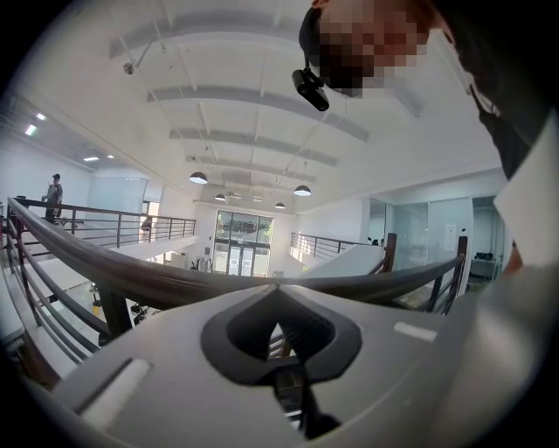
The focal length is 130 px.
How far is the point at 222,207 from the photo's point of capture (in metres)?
5.285

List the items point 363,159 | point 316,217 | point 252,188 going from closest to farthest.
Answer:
point 363,159 < point 316,217 < point 252,188

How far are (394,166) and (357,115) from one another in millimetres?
1064

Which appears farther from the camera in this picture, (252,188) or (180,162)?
(252,188)

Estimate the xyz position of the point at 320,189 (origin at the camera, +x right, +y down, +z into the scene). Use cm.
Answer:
(131.5, -106.9, 393.1)

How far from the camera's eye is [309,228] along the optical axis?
15.475ft

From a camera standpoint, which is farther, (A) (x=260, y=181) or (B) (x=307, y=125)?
(A) (x=260, y=181)

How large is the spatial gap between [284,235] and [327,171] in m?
3.243

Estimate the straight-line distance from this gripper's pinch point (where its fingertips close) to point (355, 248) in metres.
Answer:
1.889

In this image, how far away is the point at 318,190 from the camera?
160.96 inches

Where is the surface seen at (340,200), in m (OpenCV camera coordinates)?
(1.503, -0.564, 3.038)

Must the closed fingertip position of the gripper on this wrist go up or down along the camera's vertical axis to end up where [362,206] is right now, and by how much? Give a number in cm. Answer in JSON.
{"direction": "up", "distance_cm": 43.0}

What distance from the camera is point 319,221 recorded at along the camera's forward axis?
162.24 inches

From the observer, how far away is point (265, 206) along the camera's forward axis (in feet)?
18.264

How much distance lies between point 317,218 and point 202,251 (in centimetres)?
489.3

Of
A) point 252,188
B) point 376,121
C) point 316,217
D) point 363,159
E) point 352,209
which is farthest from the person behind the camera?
point 252,188

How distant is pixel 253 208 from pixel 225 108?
3845 mm

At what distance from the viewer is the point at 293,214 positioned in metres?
5.646

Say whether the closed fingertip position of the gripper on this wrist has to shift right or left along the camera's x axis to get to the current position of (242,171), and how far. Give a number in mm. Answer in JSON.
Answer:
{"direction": "left", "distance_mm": 1248}

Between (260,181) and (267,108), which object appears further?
(260,181)

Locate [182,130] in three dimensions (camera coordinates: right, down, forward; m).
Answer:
(-2.301, -2.225, 2.365)

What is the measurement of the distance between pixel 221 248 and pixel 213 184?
2.772 meters

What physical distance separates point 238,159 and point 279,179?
1635 millimetres

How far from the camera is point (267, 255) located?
5.726m

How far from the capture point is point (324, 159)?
3.119 m

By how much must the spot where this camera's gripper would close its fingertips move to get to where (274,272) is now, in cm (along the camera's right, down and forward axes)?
(-17.8, 210.5, 555.8)

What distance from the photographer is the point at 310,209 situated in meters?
4.507
